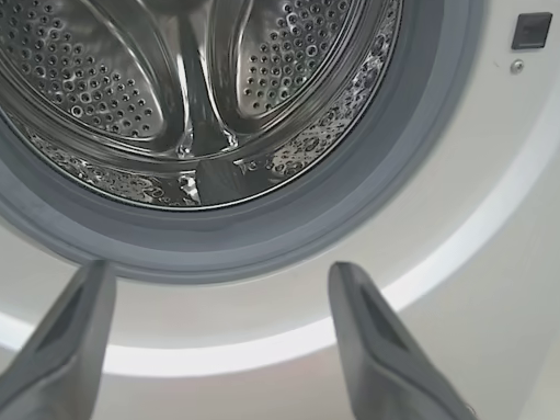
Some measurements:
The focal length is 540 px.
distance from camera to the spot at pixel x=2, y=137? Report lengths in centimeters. ~30.1cm
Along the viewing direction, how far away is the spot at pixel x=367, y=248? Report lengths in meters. ~0.389m
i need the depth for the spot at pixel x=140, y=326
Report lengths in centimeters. ~38.4cm
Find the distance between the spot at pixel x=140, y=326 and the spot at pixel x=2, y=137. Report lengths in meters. ~0.164m
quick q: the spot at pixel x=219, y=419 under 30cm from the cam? no
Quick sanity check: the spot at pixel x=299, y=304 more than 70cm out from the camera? no
